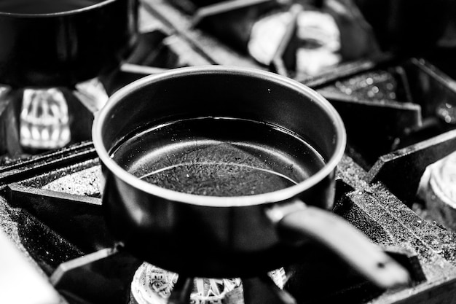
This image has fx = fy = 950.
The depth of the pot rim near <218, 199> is 59 centimeters.
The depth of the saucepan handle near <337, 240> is 56 centimeters.
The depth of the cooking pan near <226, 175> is 70 centimeters.
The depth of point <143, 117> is 71 centimeters.
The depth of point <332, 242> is 56 centimeters.
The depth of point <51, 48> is 82 centimeters.
